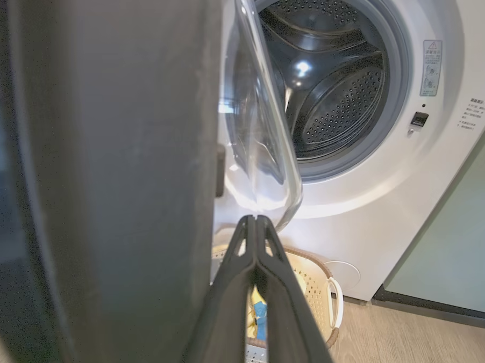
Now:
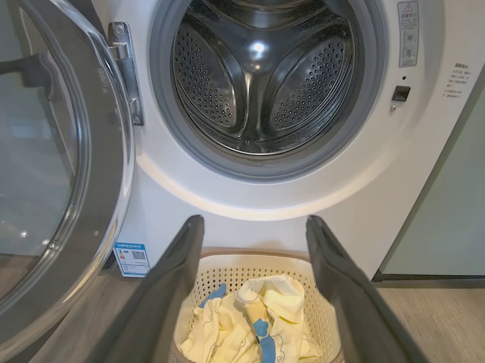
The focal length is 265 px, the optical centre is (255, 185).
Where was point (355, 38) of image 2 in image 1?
[385, 67]
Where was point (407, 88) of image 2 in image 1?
[426, 115]
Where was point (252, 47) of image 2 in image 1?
[297, 66]
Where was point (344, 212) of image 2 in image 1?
[355, 221]
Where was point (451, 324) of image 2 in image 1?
[447, 354]
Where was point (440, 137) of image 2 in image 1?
[452, 163]
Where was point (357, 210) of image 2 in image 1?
[367, 221]
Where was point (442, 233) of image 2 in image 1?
[448, 260]
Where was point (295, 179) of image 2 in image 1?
[314, 182]
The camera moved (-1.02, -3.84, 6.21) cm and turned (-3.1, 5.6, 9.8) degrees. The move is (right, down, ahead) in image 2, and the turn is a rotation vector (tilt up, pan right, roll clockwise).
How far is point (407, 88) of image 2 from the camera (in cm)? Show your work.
In image 1: (426, 115)
Lens distortion: small
Without the rotation = (426, 115) rotated by (3.1, -5.6, -9.8) degrees = (379, 79)
Shift in x = 379 − 407 = -28 px
Pixels from centre = 379 − 255 = 124 px
Depth = (focal length × move right − pixels from centre × move ahead) ÷ shift = (265 × (-1.02) − 124 × 6.21) ÷ (-28) = (-270.3 − 770.04) ÷ (-28) = -1040.34 ÷ (-28) = 37.2 cm
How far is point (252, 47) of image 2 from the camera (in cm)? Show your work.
In image 1: (297, 66)
Lens distortion: small
Without the rotation = (297, 66) rotated by (3.1, -5.6, -9.8) degrees = (249, 46)
Shift in x = 249 − 252 = -3 px, too small to triangulate
Estimated depth ≈ 36.7 cm
